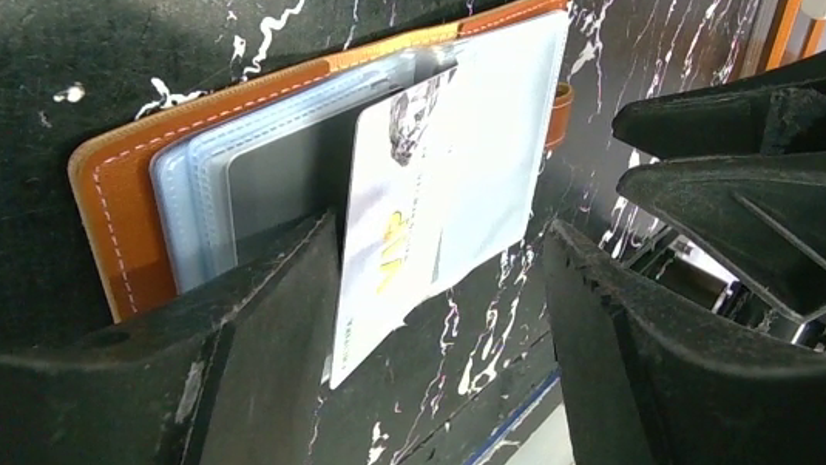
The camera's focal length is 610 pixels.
<question>how far from the card holder at (108,169) are the gripper tips right now</question>
<answer>around 7.4 cm</answer>
